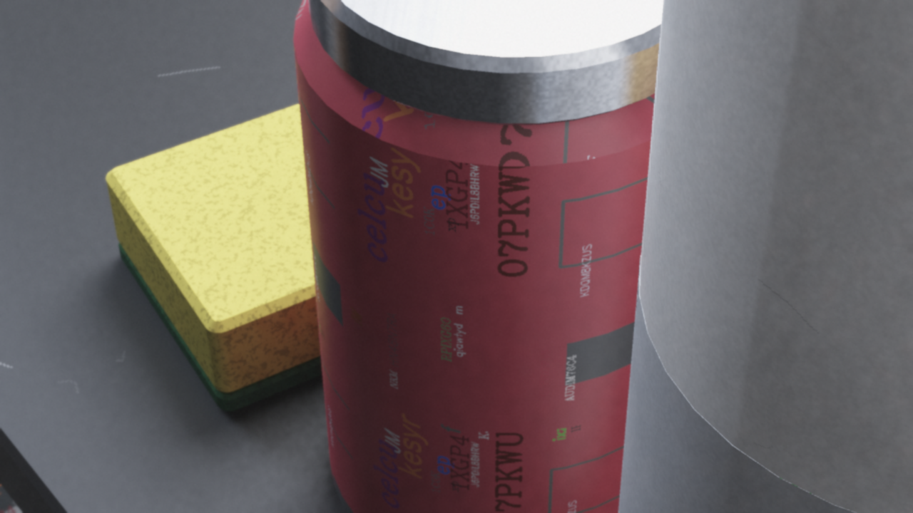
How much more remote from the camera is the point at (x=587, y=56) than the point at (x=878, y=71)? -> About 0.124m.
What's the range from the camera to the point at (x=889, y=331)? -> Roughly 0.197m from the viewpoint.
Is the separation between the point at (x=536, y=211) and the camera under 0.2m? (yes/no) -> No.
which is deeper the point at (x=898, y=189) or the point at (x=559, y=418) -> Farther: the point at (x=559, y=418)
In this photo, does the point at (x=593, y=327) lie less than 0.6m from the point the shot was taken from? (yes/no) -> Yes.
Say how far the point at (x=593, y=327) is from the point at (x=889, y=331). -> It comes to 0.145m.
